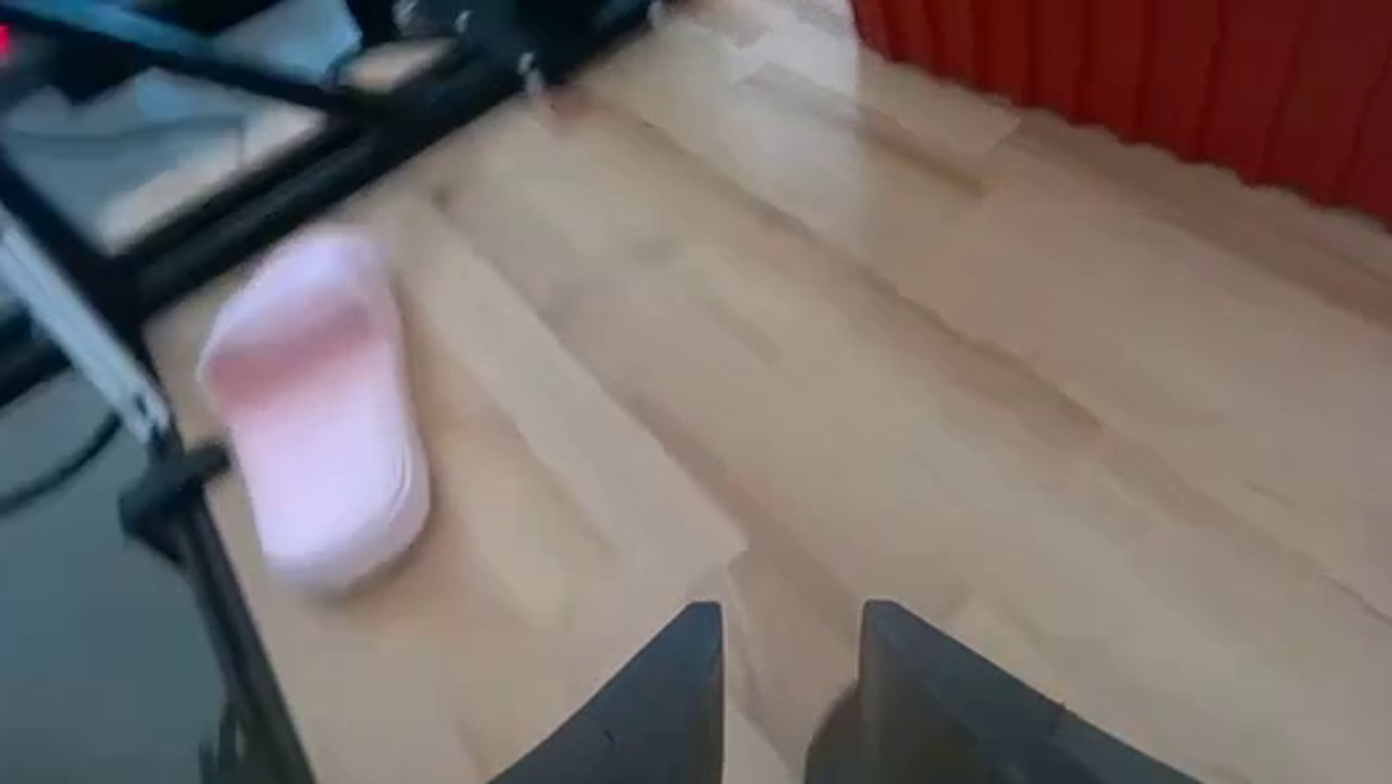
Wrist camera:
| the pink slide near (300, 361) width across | 9 cm |
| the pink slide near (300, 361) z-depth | 44 cm |
